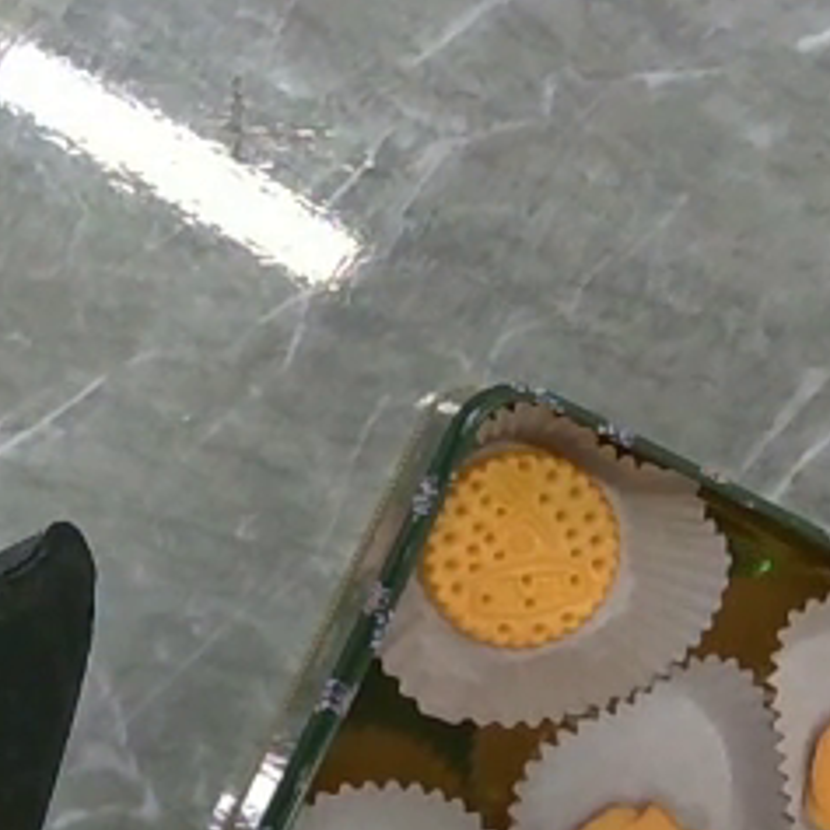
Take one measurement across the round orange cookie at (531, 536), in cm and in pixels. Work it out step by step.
True size ≈ 4.7 cm
Opposite edges: (483, 643), (566, 461)
Size in pixels = sqrt((566 - 483)^2 + (643 - 461)^2) = 200 px
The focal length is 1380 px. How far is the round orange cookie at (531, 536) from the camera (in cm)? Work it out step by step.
Depth = focal length * true size / size in pixels = 1380 * 4.7 / 200 = 32.4 cm
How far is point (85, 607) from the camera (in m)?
0.149
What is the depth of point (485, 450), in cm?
32.5
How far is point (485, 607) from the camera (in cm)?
32.6
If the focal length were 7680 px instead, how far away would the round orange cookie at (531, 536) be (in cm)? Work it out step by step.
Depth = focal length * true size / size in pixels = 7680 * 4.7 / 200 = 180.5 cm
